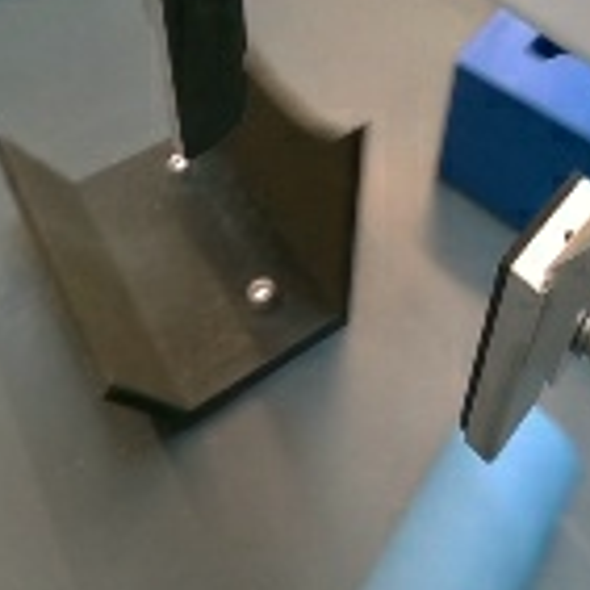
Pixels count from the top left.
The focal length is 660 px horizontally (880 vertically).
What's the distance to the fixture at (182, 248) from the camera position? The camera is 292 millimeters from the fixture at (182, 248).
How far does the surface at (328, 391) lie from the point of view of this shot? Roughly 261 millimeters from the viewpoint.
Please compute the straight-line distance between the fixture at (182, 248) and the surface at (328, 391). Just about 83 millimeters.
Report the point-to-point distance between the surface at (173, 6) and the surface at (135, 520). approx 135 millimeters
